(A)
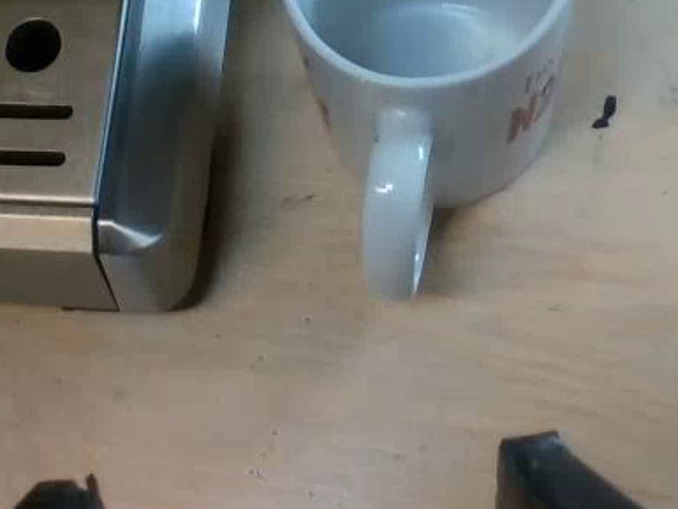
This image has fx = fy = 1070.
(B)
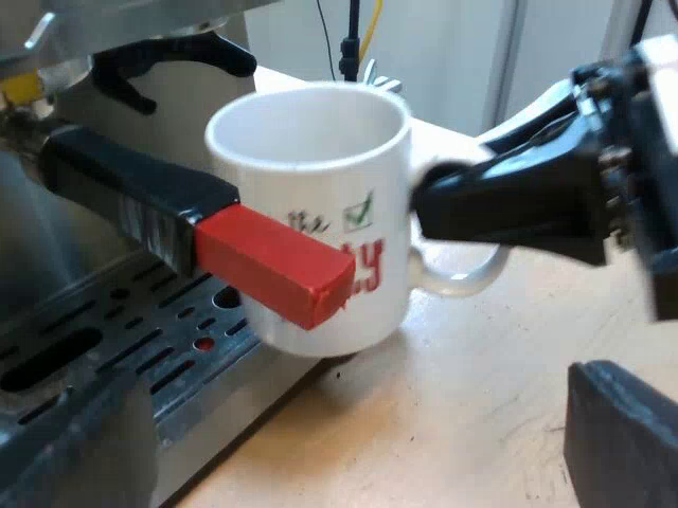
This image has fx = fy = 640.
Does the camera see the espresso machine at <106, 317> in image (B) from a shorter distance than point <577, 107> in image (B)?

nope

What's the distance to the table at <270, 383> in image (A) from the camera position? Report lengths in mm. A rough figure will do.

It's roughly 365 millimeters from the lens.

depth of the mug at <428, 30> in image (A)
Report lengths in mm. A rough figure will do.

The depth is 390 millimeters.

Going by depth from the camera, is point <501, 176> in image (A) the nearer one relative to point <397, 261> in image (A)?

nope

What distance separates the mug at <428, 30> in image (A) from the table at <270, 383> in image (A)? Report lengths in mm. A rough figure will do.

Approximately 137 millimeters.

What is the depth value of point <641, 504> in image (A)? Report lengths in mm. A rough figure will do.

Its depth is about 341 millimeters.

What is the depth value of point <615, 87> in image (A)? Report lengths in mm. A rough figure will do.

385 millimeters, roughly.

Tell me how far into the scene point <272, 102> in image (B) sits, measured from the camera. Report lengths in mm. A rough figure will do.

I'd estimate 285 millimeters.

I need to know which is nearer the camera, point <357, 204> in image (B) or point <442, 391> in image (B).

Looks like point <357, 204> in image (B).

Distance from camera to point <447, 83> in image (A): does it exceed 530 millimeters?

nope

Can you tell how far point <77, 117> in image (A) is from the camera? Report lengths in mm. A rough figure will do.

I'd say 339 millimeters.

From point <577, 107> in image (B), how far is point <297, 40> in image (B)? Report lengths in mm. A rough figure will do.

It's about 1450 millimeters.

